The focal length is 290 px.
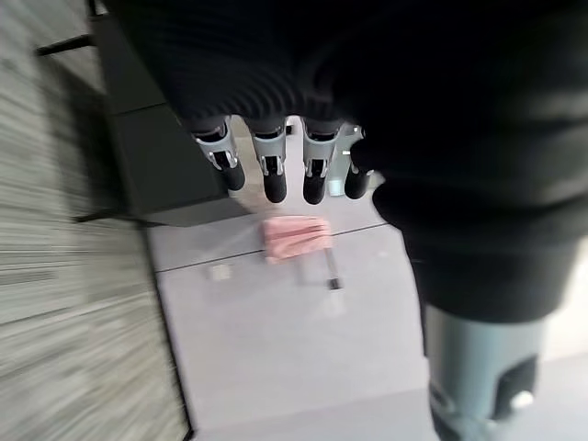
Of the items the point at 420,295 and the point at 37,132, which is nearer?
the point at 420,295

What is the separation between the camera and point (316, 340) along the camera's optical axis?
4.429 ft

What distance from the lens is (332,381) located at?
4.530ft

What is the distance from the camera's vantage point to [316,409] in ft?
4.186

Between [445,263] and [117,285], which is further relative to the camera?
[117,285]

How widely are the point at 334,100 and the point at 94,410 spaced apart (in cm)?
125.0

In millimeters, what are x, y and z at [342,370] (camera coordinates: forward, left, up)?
(1370, -202, -633)

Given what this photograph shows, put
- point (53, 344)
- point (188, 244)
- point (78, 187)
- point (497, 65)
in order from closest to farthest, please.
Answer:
point (497, 65), point (53, 344), point (78, 187), point (188, 244)

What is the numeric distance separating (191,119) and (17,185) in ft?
3.230

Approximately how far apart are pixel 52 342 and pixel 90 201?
1.562 feet

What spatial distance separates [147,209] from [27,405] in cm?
58.6

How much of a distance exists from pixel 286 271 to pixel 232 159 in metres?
1.171

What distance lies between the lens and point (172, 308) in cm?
134.3

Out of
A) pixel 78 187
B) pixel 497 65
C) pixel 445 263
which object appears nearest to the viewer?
pixel 497 65

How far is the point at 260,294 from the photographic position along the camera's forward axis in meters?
1.323

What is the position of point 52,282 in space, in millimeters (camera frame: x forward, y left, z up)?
(838, 715, -131)

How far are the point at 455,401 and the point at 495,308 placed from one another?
0.033 meters

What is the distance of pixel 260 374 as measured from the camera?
138.3 centimetres

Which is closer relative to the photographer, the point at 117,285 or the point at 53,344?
the point at 53,344

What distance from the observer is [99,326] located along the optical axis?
1.002 m

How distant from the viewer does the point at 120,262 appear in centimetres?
116.1

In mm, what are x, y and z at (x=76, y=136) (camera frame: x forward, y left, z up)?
(997, 769, 349)

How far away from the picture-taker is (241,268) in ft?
4.292
